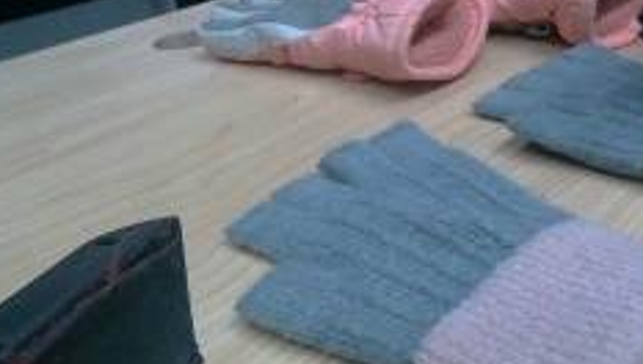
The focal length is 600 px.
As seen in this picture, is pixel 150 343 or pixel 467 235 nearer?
pixel 150 343

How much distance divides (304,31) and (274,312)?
22.4 centimetres

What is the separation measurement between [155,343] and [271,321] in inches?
3.76

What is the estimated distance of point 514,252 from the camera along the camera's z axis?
178mm

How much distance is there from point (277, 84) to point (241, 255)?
0.556ft

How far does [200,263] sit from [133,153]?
0.374ft

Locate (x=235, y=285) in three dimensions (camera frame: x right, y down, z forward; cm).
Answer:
(-2.9, 3.6, 21.2)

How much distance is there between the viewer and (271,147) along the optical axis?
11.87 inches

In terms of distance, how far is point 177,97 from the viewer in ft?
1.243

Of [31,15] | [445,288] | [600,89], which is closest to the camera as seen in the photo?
[445,288]

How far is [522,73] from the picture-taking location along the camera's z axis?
1.021 feet

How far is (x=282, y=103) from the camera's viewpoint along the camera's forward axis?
34.8 cm

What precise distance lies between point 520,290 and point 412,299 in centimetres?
3.2

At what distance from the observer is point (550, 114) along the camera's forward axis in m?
0.265

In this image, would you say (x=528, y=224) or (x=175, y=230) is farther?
(x=528, y=224)

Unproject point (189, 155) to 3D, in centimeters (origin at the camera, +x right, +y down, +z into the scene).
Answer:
(-6.3, -1.2, 30.7)

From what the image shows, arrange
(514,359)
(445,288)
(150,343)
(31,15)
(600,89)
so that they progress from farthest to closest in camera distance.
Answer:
(31,15) → (600,89) → (445,288) → (514,359) → (150,343)

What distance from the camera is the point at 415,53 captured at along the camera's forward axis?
0.326m

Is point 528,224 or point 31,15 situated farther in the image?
point 31,15

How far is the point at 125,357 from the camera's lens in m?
0.082

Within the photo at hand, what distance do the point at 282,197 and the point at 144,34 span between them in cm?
31.7

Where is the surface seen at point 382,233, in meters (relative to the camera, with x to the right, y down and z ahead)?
(0.021, 0.018, 0.205)

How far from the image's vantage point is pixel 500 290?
164mm
